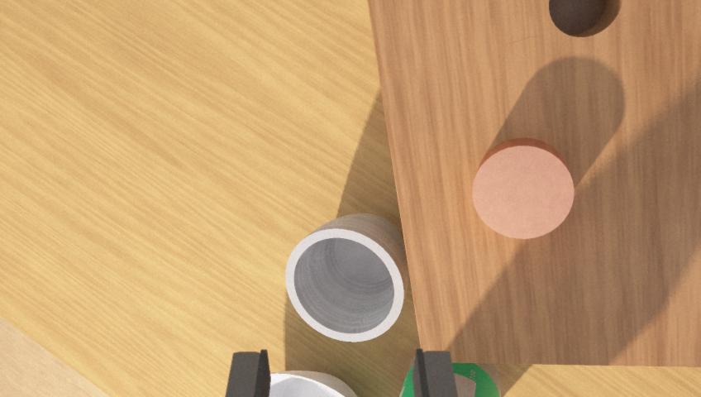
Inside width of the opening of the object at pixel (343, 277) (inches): 2.1
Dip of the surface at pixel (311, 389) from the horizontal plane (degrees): 0
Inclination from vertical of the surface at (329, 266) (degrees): 15
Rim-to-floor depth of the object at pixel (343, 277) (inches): 1.8
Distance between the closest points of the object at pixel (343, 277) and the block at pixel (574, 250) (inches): 0.3
